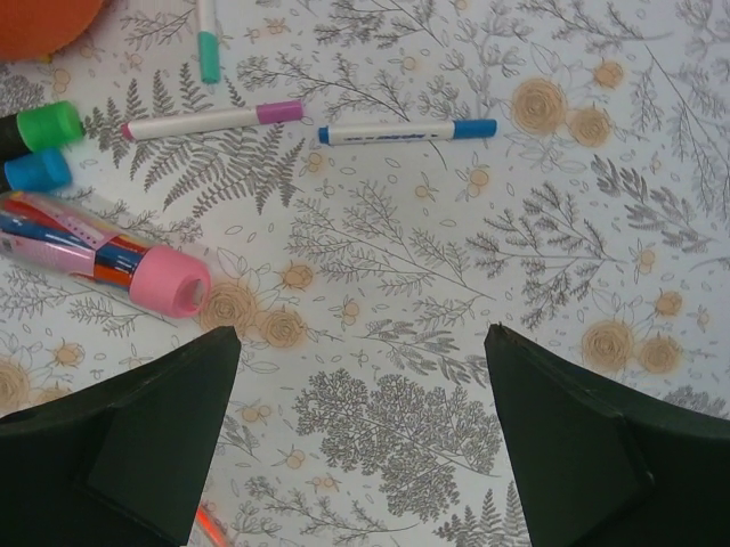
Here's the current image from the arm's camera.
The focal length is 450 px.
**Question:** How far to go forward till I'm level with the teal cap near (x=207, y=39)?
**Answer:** Looking down the gripper's axis, the fingertips are behind the teal cap near (x=207, y=39) by 23.3 cm.

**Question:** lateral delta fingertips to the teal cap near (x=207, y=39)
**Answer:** The side-to-side move that centers the gripper on the teal cap near (x=207, y=39) is 10.6 cm left.

